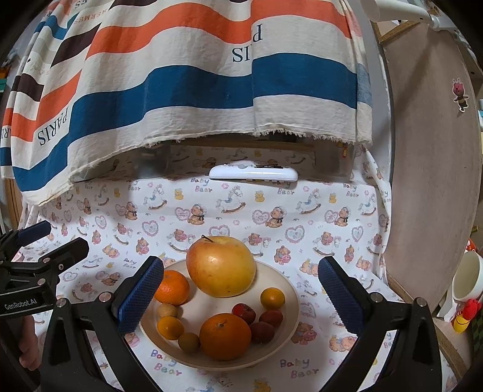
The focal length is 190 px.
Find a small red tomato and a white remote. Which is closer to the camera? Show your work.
Small red tomato: at (242, 311), depth ≈ 17.8 cm
White remote: at (249, 170), depth ≈ 28.3 cm
Compare the depths: 17.8 < 28.3
Answer: small red tomato
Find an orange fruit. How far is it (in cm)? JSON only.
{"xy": [225, 336], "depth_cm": 13.3}
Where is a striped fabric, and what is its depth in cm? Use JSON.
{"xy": [111, 78], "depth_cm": 19.1}
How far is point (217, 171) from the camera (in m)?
0.293
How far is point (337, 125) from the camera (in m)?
0.210
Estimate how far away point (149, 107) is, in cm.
21.2
